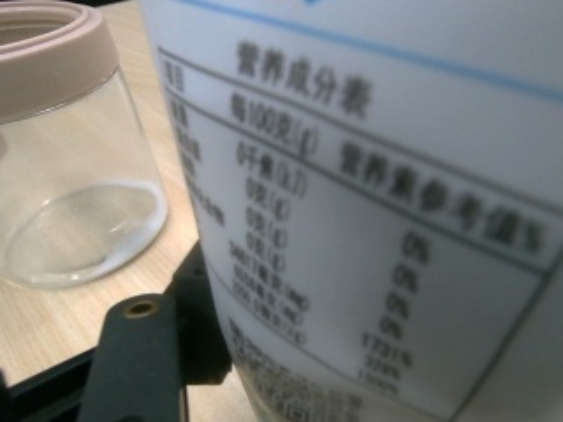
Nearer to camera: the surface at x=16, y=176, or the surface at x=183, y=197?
the surface at x=16, y=176
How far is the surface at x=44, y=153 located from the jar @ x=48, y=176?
0.4 inches
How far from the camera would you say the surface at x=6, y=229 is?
5.7 inches
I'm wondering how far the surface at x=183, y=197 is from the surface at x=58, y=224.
2.7 inches
